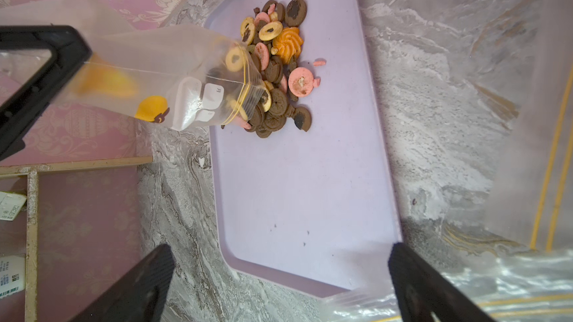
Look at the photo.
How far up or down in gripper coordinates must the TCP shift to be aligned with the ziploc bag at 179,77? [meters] up: 0.043
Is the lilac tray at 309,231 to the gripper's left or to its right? right
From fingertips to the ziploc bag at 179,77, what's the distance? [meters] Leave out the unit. 0.145
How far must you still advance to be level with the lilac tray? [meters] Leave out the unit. 0.114
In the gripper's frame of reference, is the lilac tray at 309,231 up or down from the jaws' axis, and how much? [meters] down: 0.120
